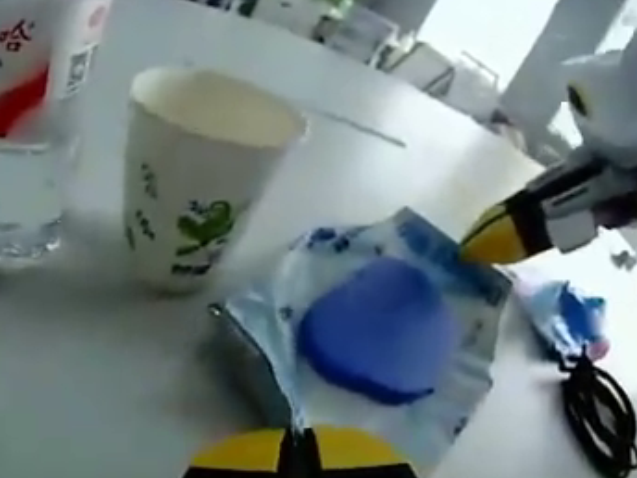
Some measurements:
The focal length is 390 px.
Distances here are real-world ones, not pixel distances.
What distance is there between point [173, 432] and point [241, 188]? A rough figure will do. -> 4 in
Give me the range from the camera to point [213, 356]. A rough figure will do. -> 6 in
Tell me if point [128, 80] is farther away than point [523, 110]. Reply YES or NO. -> NO
